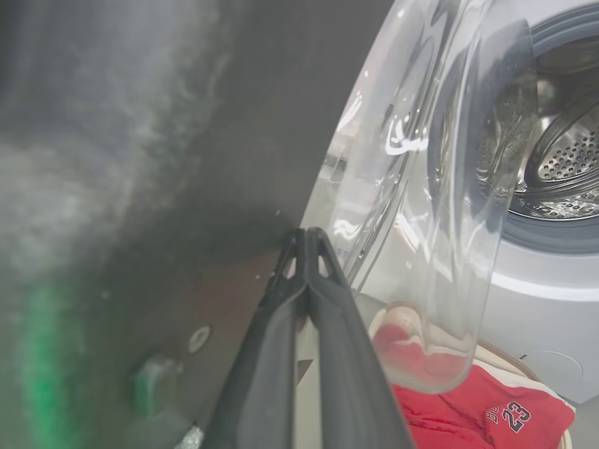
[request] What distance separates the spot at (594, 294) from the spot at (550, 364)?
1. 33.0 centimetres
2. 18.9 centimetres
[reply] 2.
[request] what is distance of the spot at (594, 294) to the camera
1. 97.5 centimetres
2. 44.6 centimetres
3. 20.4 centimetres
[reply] 2.
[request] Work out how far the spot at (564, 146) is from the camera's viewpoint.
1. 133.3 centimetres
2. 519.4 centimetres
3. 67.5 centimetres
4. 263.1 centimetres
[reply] 3.
